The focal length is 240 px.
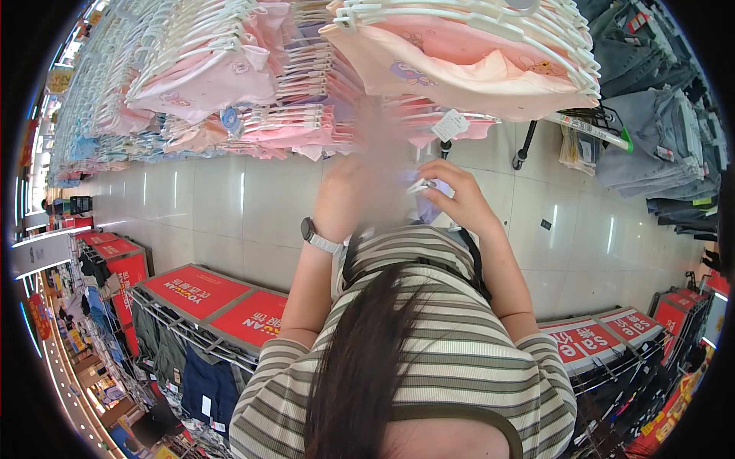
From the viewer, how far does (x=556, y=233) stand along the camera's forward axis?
4.292ft

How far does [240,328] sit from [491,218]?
1.177m

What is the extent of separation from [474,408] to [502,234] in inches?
9.73

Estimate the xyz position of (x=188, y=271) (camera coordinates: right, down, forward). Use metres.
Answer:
(-1.429, 0.366, 1.349)

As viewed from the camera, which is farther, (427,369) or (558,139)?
(558,139)

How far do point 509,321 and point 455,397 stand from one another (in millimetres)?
225

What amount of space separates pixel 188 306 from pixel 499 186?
6.554ft

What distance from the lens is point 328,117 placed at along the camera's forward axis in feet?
1.639

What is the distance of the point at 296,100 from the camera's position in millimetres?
518

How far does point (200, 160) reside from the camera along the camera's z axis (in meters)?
1.552

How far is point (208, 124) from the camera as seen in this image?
52.0cm

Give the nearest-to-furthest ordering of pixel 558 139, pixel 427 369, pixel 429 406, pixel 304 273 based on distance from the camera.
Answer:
pixel 429 406, pixel 427 369, pixel 304 273, pixel 558 139

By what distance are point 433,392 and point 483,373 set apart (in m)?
0.054

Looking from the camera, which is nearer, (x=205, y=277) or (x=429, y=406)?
(x=429, y=406)

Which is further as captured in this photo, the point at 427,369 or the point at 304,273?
the point at 304,273

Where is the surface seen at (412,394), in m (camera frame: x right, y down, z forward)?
(0.030, 0.142, 0.156)

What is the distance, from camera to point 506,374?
0.559ft

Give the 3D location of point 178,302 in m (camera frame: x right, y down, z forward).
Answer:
(-1.152, 0.461, 0.952)

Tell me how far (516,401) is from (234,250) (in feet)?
6.226

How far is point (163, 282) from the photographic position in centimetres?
110.7

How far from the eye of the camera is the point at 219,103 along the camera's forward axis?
0.310 meters

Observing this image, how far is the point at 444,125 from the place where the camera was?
0.340m

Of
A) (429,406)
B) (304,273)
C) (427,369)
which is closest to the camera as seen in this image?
(429,406)
